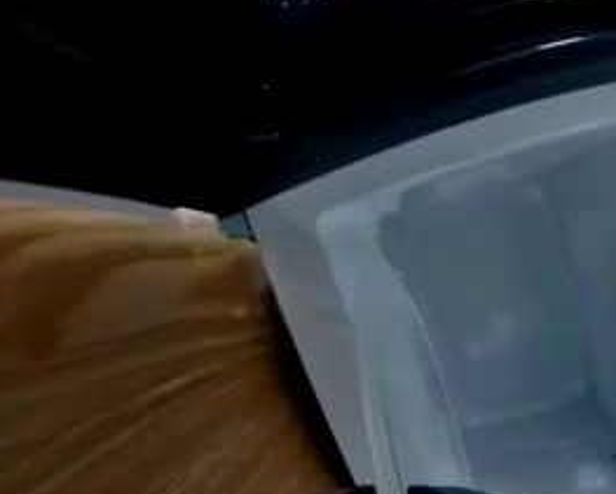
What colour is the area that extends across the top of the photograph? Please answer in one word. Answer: Black
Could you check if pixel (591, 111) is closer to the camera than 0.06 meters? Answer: nope
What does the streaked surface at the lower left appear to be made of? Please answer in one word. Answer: Wood
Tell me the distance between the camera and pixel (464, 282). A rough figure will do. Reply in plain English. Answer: Roughly 0.34 meters from the viewpoint.
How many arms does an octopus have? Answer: An octopus has eight arms.
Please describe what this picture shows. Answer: The picture shows a blurry close-up of a pale grey, recessed, box-like interior beside a brown surface with streaked grain, beneath a large dark area.
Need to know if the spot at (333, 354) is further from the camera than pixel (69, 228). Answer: yep
